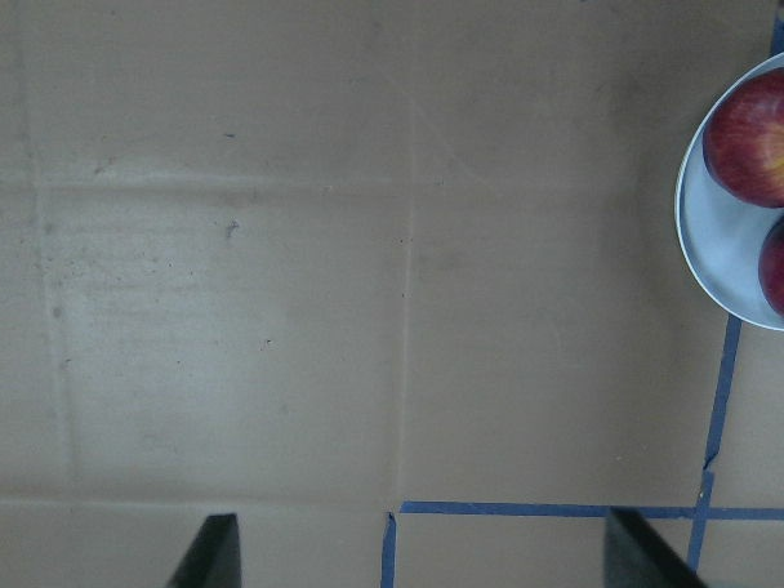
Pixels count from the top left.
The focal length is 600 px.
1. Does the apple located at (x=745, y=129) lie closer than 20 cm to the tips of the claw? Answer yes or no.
no
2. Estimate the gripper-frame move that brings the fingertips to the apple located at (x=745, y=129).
right by 19.5 cm, up by 14.3 cm, forward by 18.4 cm
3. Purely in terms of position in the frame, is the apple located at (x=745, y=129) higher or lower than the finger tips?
higher
